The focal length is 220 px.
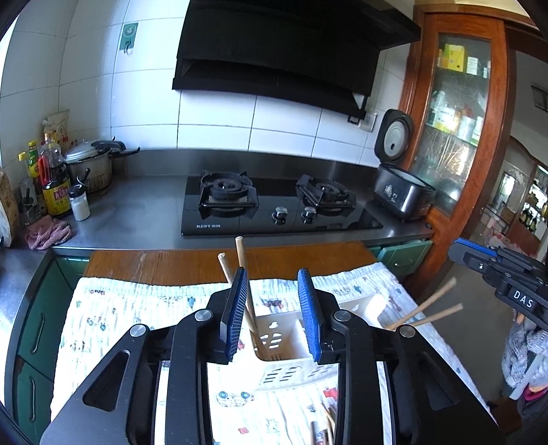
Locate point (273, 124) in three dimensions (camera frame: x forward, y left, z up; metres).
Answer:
(0.941, 0.002, 0.451)

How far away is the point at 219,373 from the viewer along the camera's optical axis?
0.275 meters

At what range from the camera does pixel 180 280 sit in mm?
425

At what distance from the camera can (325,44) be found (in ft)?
2.248

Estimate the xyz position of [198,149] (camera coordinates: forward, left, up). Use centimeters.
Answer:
(88.4, 33.1, 31.8)

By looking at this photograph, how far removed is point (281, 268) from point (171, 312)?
27.5 cm

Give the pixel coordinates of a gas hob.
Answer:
(278,206)

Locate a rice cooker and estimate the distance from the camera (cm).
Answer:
(401, 188), 87.1 cm

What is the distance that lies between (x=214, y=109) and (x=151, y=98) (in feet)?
0.948

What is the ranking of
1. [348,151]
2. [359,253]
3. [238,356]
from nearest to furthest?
[238,356] → [359,253] → [348,151]

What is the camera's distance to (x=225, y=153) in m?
0.934

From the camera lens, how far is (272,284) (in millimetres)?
453

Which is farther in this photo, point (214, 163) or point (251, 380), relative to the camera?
point (214, 163)

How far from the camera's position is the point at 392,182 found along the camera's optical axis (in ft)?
2.986

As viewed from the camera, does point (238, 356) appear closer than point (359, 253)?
Yes

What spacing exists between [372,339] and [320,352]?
0.020 metres

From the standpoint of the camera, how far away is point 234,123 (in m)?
0.891

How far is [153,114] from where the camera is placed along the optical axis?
0.750m

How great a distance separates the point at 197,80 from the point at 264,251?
0.696 metres

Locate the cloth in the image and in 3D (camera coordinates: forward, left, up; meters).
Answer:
[128,309], at (0.326, 0.277, -0.167)

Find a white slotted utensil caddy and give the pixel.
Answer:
(288, 330)
